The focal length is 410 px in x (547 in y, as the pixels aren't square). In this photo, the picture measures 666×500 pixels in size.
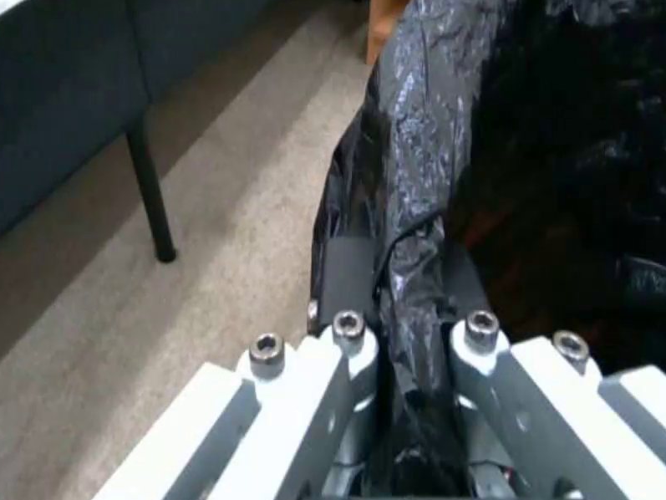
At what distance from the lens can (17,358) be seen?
0.51 meters

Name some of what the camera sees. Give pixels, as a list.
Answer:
- trash bin [586,122]

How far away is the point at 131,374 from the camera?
19.88 inches

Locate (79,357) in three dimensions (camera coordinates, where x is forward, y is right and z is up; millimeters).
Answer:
(515, -311, -98)

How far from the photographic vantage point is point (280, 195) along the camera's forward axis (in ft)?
2.34

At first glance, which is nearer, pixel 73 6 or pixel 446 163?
pixel 446 163

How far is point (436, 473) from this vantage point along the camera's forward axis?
8.6 centimetres

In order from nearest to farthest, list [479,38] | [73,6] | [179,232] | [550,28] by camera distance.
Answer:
[479,38]
[550,28]
[73,6]
[179,232]

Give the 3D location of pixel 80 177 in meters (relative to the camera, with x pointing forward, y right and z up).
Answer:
(0.712, -0.433, 0.094)

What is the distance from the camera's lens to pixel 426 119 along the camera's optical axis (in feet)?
0.36

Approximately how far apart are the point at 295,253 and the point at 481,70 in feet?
1.71

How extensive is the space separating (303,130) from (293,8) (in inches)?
20.71

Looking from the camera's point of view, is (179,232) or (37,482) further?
(179,232)

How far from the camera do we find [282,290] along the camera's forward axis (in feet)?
1.93

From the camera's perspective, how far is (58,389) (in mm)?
490

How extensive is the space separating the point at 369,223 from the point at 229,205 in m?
0.60

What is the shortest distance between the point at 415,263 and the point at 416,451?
3.1 cm

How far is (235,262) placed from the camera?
2.028ft
